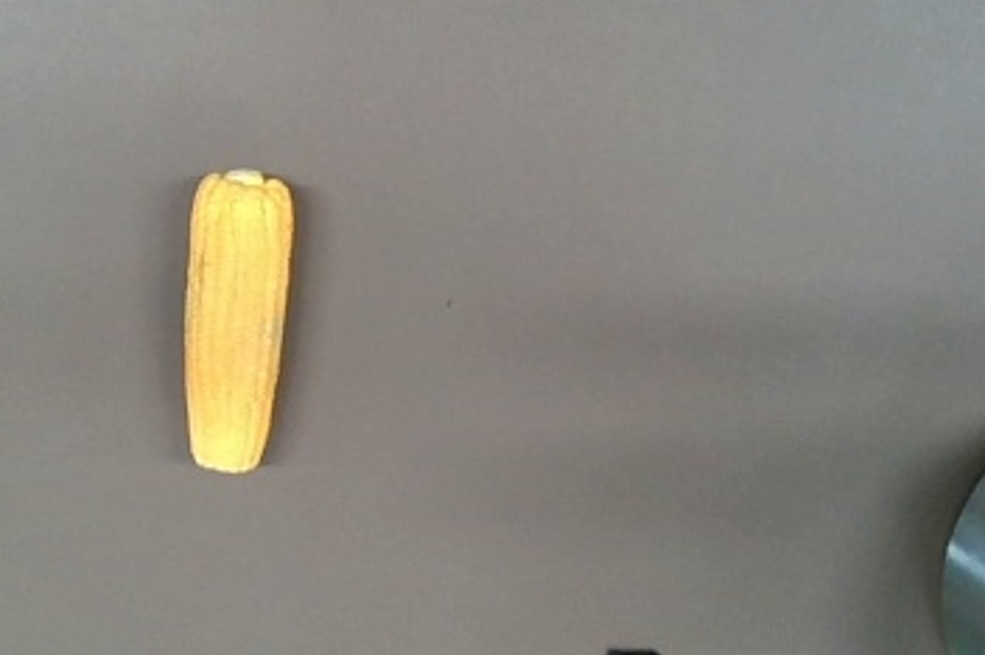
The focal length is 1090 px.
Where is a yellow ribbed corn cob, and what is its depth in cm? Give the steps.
Pixel: (239, 250)
Endpoints: (224, 471), (245, 173)
Apparent size = √((245 - 224)² + (471 - 173)²) = 299 px
Physical size ≈ 15.4 cm
Distance = focal length × physical size / apparent size = 1090 × 15.4 / 299 = 56.1 cm
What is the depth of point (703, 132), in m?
0.569
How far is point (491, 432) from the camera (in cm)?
59.6
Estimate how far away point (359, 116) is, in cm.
56.4
